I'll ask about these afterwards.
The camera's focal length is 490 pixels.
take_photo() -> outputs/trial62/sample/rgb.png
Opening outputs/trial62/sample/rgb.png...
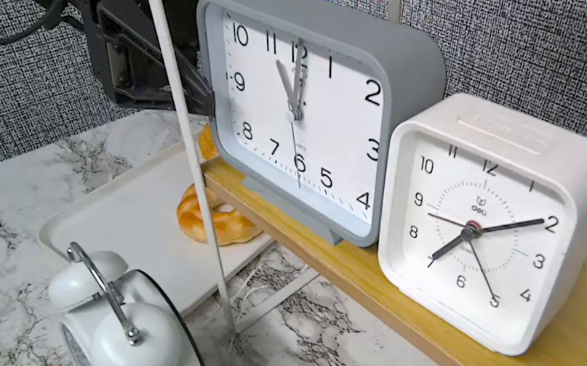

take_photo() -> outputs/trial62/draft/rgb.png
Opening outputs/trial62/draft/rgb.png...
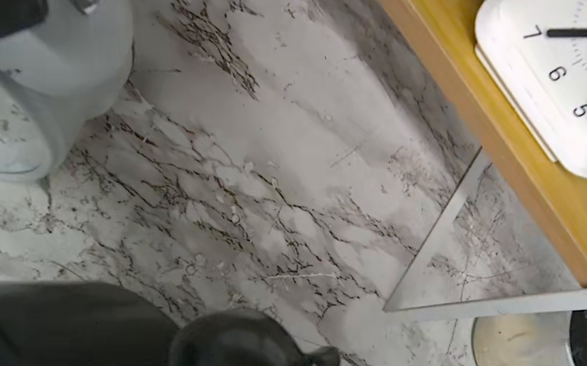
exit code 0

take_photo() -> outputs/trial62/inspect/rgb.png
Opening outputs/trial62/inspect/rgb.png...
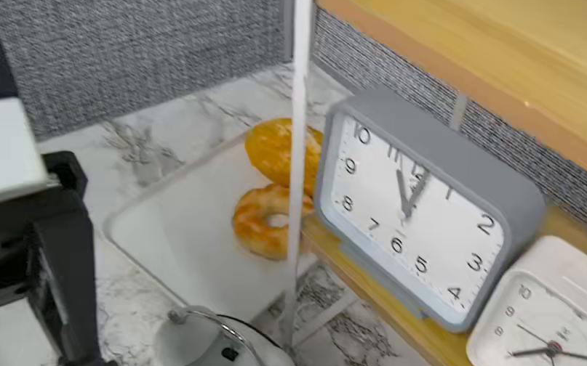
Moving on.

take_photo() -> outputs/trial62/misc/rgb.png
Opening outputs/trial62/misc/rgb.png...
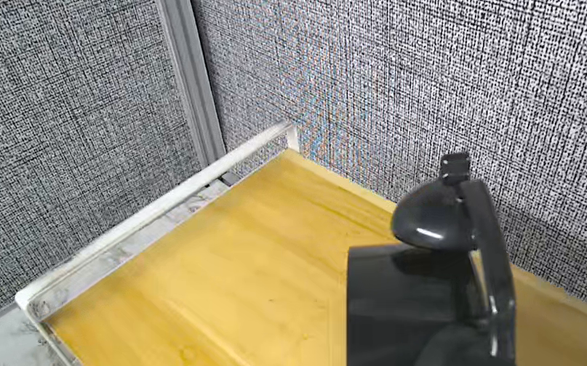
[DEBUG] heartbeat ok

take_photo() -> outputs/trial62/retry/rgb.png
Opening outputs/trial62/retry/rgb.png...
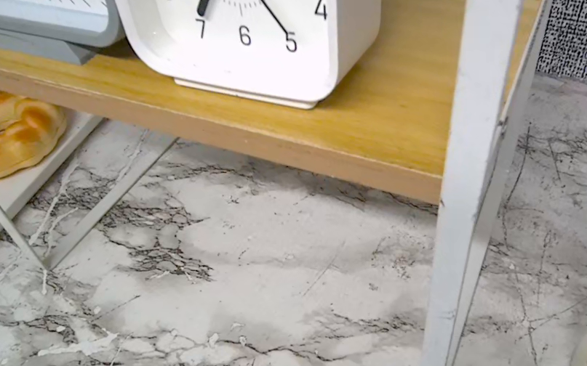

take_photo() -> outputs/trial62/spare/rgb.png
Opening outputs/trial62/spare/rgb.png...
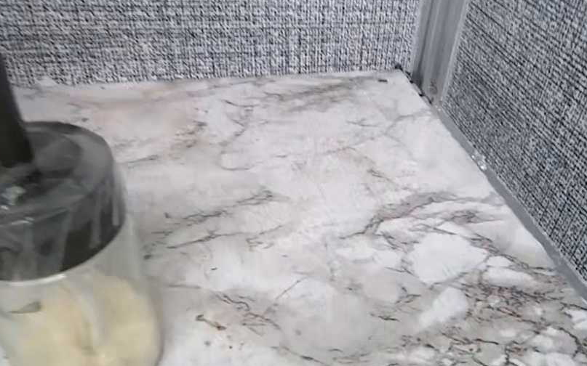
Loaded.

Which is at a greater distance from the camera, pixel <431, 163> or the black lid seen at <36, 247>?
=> That would be pixel <431, 163>.
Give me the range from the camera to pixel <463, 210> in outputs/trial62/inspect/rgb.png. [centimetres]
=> Roughly 28.0 cm.
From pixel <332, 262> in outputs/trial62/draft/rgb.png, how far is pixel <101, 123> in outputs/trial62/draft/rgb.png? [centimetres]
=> ~15.9 cm
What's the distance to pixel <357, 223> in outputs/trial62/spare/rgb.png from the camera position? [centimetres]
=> That's 34.8 cm.
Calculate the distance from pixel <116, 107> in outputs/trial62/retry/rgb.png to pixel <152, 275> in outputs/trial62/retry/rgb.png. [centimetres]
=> It's about 17.5 cm.
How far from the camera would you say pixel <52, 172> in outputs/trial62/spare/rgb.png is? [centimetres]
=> About 18.9 cm from the camera.
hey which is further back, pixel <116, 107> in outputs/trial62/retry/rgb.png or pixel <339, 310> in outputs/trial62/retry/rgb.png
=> Pixel <339, 310> in outputs/trial62/retry/rgb.png, it's more distant.
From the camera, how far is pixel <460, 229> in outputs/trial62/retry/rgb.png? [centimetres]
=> Its depth is about 14.9 cm.
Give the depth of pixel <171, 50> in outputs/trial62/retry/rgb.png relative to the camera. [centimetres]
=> 20.1 cm, roughly.
